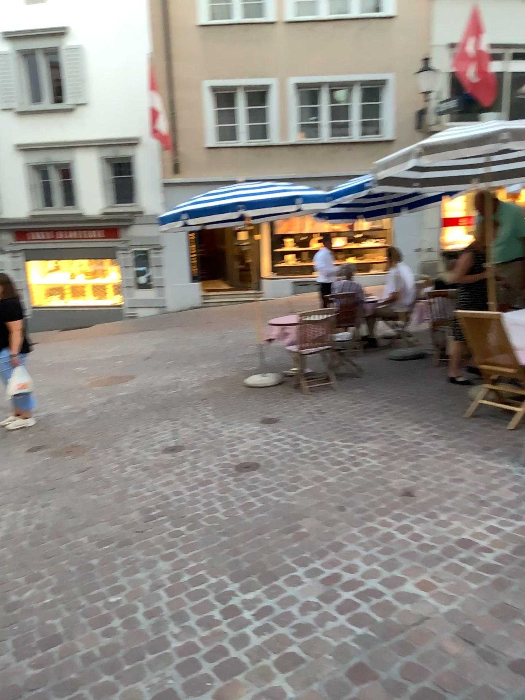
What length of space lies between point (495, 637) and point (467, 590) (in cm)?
29

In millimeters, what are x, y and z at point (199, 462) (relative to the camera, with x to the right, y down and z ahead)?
(-464, 901, 4387)

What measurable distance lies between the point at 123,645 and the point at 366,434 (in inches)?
106

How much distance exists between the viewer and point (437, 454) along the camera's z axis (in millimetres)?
4039

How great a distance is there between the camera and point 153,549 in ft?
10.2

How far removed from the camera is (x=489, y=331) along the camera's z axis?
4.57m

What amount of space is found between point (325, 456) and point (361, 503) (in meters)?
0.86

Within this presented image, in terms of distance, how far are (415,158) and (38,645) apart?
159 inches

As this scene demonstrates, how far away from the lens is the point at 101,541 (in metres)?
3.27

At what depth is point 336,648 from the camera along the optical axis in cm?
216

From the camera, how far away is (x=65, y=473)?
4.49 m

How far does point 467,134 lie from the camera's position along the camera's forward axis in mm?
4270

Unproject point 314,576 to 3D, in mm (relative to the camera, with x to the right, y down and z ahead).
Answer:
(241, 1068, 2654)

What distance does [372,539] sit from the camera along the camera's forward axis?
9.66 feet

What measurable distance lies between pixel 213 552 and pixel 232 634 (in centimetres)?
70

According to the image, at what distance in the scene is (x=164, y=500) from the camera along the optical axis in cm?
374

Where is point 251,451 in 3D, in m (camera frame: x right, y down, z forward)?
(-0.08, 0.84, 4.51)
